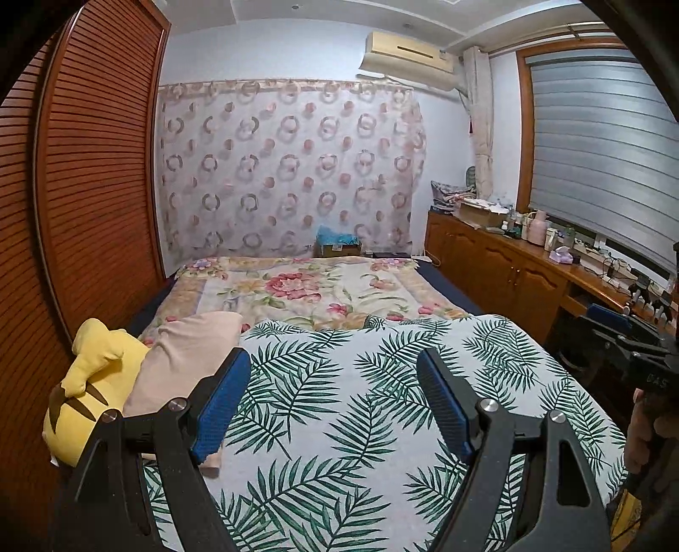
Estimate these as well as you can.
I want the depth gap: how far behind the surface at (384,364) is the surface at (369,90)? Answer: The gap is 1.33 m.
I want the depth gap: how far behind the surface at (319,463) is the surface at (485,114)? Answer: The gap is 1.37 m.
I want the depth gap: how far behind the surface at (206,281) is the surface at (240,245)? Answer: The gap is 0.88 m.
Where along the depth axis is the surface at (490,120), counting from the camera? Answer: Roughly 1.60 m.
Any idea how far the surface at (240,245) is from the surface at (319,463)? Answer: approx 2.02 m
Any idea how far the surface at (384,364) is from the surface at (485,114)? Answer: They're about 2.33 m apart.
